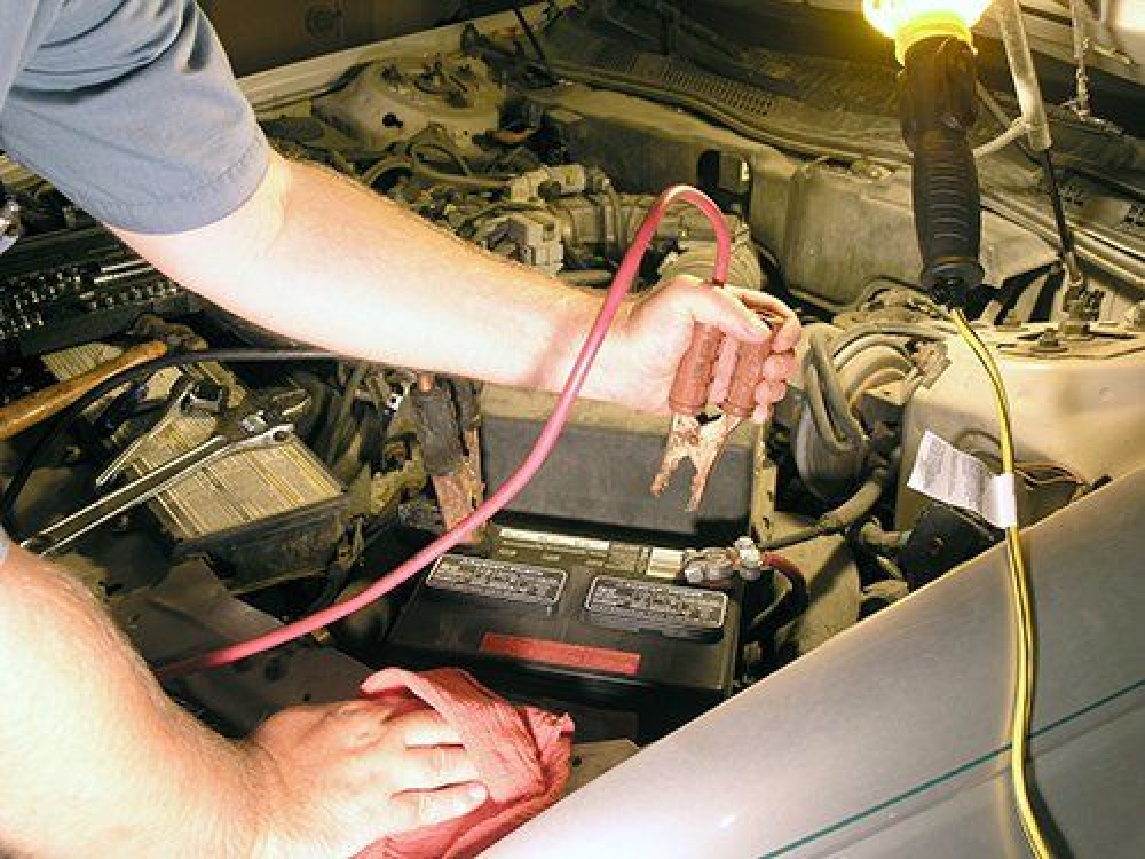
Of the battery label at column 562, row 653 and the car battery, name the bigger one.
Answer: The car battery
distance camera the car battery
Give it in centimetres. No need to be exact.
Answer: 110 centimetres
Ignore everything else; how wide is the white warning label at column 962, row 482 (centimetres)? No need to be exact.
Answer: 3 centimetres
